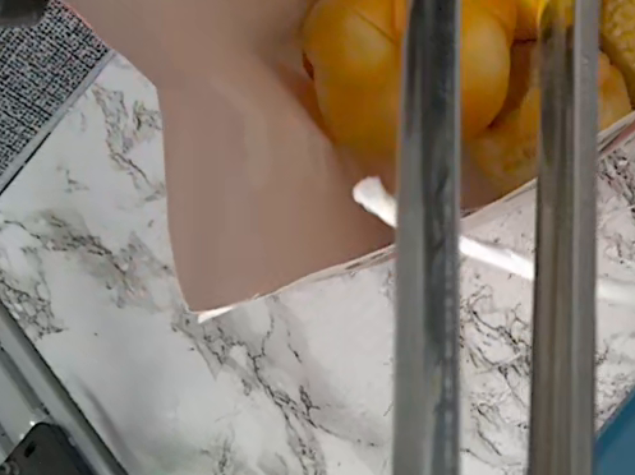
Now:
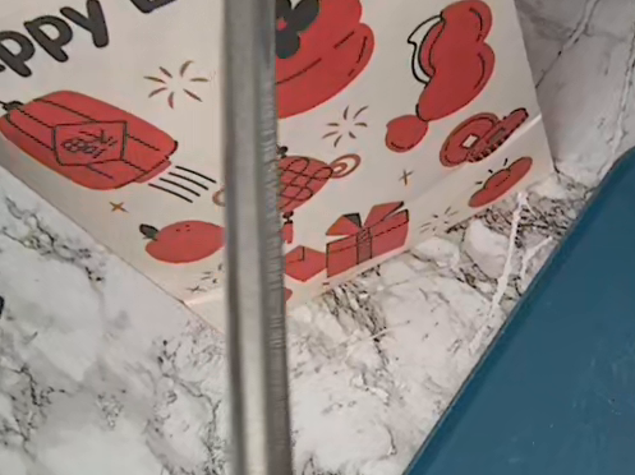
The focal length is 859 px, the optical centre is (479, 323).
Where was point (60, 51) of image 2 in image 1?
moved
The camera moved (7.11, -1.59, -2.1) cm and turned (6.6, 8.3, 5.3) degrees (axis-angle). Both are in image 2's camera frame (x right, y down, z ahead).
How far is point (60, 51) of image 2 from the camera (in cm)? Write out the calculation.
Match in image 1: it moved, so can't triangulate
Depth by eye ≈ 28.3 cm
